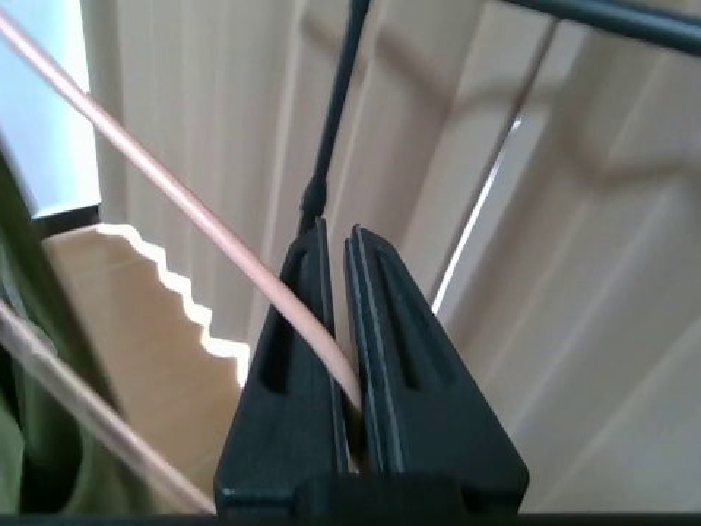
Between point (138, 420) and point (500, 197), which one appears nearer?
point (500, 197)

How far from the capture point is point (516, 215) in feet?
2.08

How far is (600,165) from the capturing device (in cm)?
58.8

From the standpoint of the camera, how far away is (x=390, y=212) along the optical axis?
84.6 cm

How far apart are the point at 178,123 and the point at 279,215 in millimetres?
471

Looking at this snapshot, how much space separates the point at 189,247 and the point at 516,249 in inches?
42.64

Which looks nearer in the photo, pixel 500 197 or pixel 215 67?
pixel 500 197

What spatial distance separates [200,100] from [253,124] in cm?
20.6

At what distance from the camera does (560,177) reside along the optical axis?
608 millimetres

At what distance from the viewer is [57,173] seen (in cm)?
169.0

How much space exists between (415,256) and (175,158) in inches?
33.60

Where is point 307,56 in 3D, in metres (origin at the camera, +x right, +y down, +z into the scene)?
(-0.075, -0.357, 0.816)

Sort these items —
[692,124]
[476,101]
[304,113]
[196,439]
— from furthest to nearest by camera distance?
1. [196,439]
2. [304,113]
3. [476,101]
4. [692,124]

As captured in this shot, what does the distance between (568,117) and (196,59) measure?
0.88m

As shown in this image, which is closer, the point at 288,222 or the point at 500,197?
the point at 500,197

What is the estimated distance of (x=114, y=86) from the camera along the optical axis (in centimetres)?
148.7

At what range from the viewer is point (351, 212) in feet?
2.84

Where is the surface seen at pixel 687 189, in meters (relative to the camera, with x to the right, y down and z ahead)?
(0.347, -0.076, 0.520)

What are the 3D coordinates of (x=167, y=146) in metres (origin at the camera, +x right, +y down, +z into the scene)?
(-0.541, -0.342, 1.354)

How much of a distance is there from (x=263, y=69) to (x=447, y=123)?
432mm

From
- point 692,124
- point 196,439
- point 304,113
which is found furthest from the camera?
point 196,439

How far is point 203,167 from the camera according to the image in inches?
48.62

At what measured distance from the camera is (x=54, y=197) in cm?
173.6
